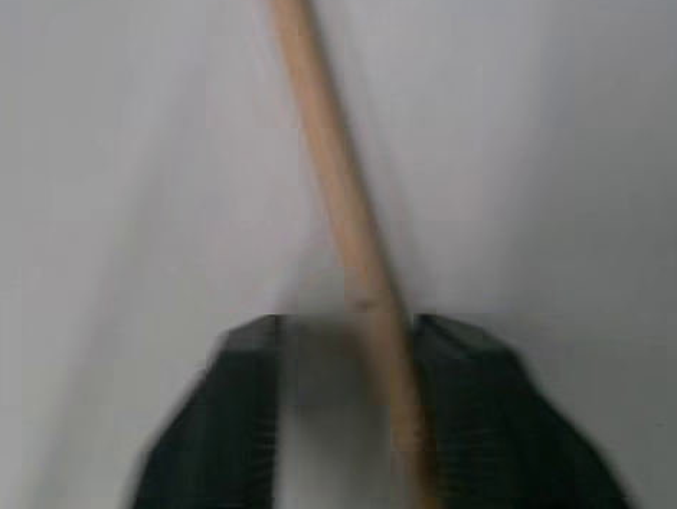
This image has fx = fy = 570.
- Estimate depth: point (101, 342).
(A) 0.107 m
(B) 0.069 m
- A
- What distance is there between point (45, 434) and point (461, 320)?
(A) 0.081 m
(B) 0.122 m
- A
- Is distance camera to point (275, 162) smaller than 0.2 m?
(A) Yes
(B) No
- A
- Need depth of point (461, 320) from the camera.
(A) 0.101 m
(B) 0.062 m
- A
